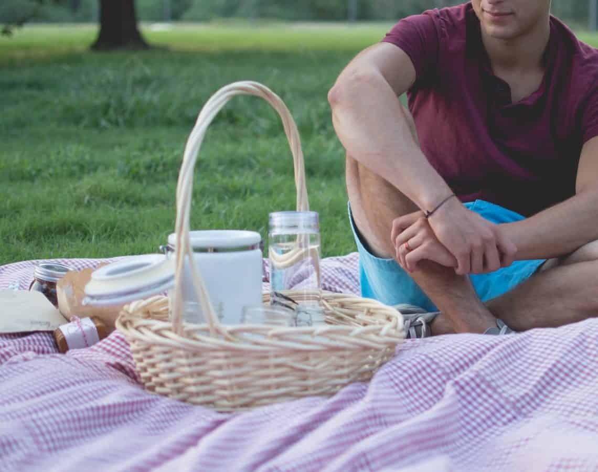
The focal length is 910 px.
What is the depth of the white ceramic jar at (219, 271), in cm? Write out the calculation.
Endpoints: (224, 229), (224, 323)
Actual size ≈ 21.0 cm
Apparent size = 323 - 229 = 94 px
Distance from the camera = focal length × actual size / apparent size = 910 × 21.0 / 94 = 203.3 cm
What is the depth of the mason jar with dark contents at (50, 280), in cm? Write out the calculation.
Endpoints: (66, 265), (51, 302)
Actual size ≈ 12.5 cm
Apparent size = √((66 - 51)² + (302 - 265)²) = 40 px
Distance from the camera = focal length × actual size / apparent size = 910 × 12.5 / 40 = 284.4 cm
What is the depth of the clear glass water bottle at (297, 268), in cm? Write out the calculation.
Endpoints: (292, 211), (298, 326)
Actual size ≈ 29.0 cm
Apparent size = √((298 - 292)² + (326 - 211)²) = 115 px
Distance from the camera = focal length × actual size / apparent size = 910 × 29.0 / 115 = 229.5 cm
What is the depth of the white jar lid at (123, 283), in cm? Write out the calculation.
Endpoints: (84, 290), (174, 268)
Actual size ≈ 20.0 cm
Apparent size = √((174 - 84)² + (290 - 268)²) = 93 px
Distance from the camera = focal length × actual size / apparent size = 910 × 20.0 / 93 = 195.7 cm
